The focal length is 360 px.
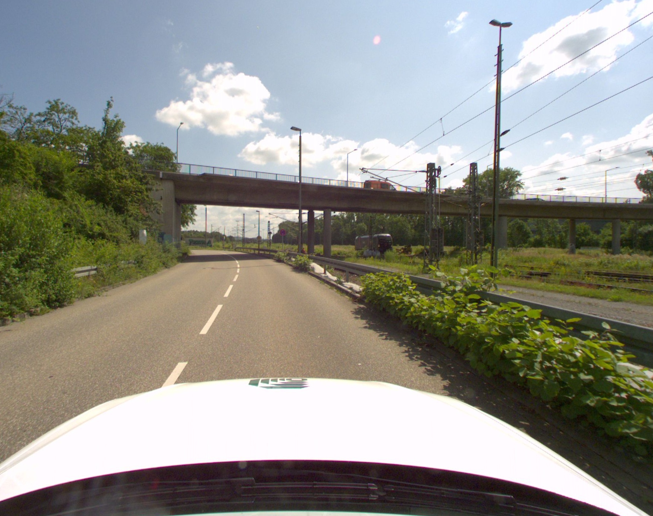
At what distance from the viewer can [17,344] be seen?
5156 mm

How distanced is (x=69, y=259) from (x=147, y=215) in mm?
17167

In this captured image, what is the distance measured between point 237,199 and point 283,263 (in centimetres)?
1508

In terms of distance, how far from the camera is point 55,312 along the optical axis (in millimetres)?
7698

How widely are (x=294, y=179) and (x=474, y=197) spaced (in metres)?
17.5

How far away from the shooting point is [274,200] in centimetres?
4065

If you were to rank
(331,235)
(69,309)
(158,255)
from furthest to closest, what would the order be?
(331,235) → (158,255) → (69,309)

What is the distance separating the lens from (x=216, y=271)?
19.4 meters

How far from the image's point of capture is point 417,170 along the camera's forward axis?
24.4m

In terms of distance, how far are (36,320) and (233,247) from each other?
72068 millimetres

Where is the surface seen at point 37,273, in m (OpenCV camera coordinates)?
(-6.75, 0.37, 7.47)

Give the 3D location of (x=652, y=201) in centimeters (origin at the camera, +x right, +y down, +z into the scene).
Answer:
(5244, -931, 6752)

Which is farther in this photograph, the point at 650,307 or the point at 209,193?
the point at 209,193

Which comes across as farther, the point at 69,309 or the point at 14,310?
the point at 69,309

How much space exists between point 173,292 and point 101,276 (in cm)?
330

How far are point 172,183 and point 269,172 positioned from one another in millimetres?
10183

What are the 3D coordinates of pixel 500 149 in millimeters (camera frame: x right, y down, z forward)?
(8096, -5134, 18385)

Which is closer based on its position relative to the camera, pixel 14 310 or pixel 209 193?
pixel 14 310

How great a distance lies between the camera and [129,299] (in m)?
9.66

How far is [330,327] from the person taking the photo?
646 centimetres

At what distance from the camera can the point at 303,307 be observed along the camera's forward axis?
8375mm

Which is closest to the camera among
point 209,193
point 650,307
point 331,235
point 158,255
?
point 650,307

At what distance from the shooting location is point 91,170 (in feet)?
69.3
